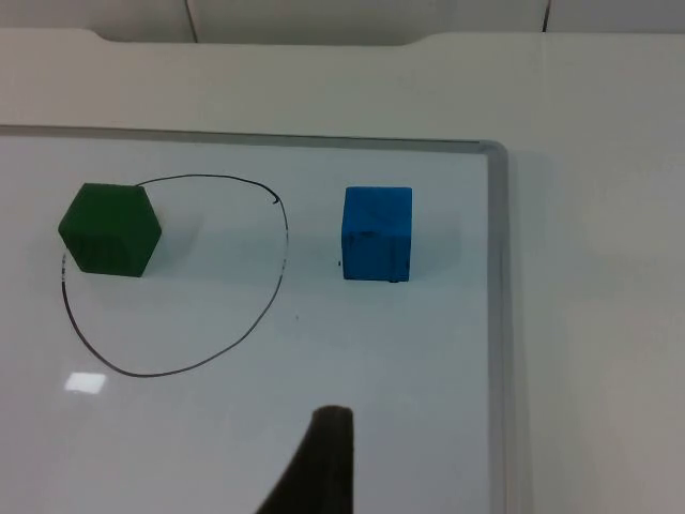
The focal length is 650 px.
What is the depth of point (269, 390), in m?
0.422
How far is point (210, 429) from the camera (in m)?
0.407
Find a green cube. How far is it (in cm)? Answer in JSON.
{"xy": [110, 230], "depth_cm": 45.9}
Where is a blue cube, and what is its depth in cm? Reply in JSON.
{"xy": [377, 216], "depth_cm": 44.6}
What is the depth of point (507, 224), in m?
0.504
